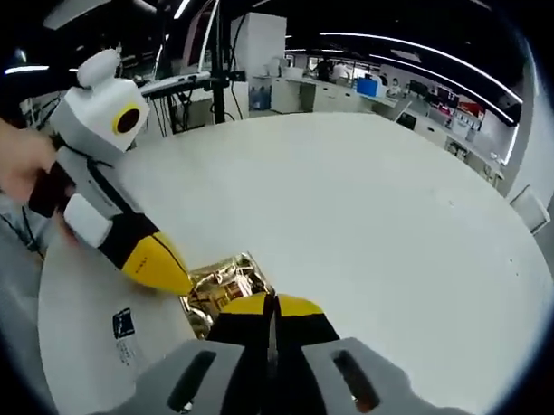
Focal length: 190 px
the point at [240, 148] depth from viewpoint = 31.6 centimetres
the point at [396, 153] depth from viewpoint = 37.9 centimetres
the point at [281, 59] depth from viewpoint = 289.5 centimetres
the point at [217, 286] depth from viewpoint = 13.0 centimetres
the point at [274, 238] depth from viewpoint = 17.1 centimetres
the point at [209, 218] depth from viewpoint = 18.5 centimetres
